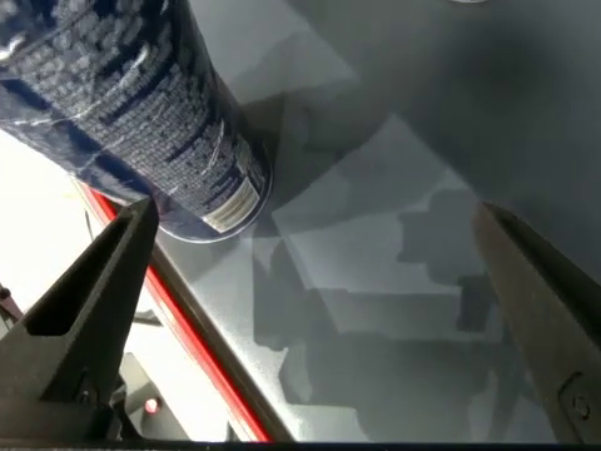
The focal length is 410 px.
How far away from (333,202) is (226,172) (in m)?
0.077

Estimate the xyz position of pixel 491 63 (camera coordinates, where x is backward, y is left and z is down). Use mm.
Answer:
(-229, -106, -90)

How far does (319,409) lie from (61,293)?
0.143 metres

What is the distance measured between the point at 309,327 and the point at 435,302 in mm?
62

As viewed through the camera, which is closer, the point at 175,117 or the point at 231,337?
the point at 175,117

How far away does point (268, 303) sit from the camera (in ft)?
0.672

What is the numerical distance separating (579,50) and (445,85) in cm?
7.6

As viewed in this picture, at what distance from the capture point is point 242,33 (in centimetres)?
24.0

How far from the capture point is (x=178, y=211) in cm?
15.5

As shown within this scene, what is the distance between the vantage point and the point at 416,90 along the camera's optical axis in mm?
227

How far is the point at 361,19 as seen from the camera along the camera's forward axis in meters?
0.239

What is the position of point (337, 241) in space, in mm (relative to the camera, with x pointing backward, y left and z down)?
(-210, -19, 8)

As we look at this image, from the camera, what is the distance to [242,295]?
8.14 inches

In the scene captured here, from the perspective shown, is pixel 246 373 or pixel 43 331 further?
pixel 246 373

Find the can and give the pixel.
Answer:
[140, 125]

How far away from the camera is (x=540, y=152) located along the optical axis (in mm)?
215

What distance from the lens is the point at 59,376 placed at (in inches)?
2.63
